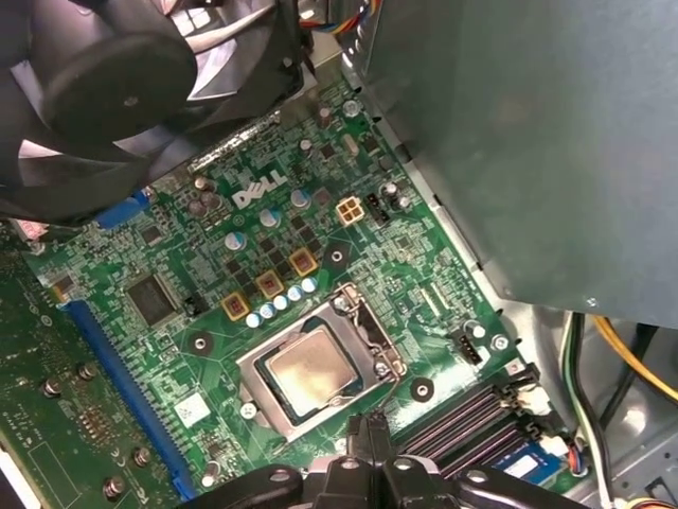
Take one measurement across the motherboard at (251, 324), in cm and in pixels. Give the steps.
True size ≈ 16.5 cm
Endpoints: (123, 399), (437, 218)
Size in the image = sqrt((437 - 123)^2 + (399 - 218)^2) = 362 px
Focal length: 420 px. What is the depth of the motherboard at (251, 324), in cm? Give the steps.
Distance from the camera = focal length * true size / size in the image = 420 * 16.5 / 362 = 19.1 cm
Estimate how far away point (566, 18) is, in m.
0.08
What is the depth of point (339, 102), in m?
0.20
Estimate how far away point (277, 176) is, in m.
0.20
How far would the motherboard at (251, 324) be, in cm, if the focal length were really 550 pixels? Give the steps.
Distance from the camera = focal length * true size / size in the image = 550 * 16.5 / 362 = 25.1 cm
